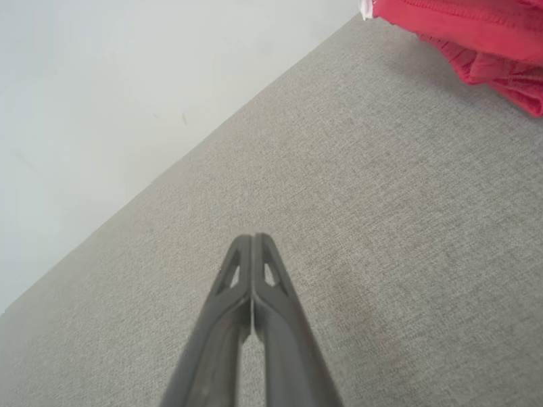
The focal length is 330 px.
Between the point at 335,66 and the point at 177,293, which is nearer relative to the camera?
the point at 177,293

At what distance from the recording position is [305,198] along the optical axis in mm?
223

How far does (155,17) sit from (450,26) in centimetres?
48.5

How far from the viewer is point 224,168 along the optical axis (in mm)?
326

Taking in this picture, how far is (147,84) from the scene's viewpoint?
569 millimetres

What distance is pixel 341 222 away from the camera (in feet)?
0.628

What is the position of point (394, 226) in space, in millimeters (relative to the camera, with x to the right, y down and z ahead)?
(63, 12, 171)

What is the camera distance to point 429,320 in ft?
0.444

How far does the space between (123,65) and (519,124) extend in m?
0.557

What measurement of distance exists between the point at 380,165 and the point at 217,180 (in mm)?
164

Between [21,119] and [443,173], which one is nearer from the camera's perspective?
[443,173]

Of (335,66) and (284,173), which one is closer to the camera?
(284,173)

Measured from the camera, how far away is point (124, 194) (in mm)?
658

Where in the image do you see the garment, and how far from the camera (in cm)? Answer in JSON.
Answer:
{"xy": [508, 21], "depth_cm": 14.7}

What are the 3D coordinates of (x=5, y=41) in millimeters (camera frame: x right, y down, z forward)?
(-405, -247, 508)

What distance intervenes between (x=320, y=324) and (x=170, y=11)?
1.752ft

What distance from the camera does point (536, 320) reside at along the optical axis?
11.5 centimetres

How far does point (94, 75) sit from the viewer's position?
21.63 inches
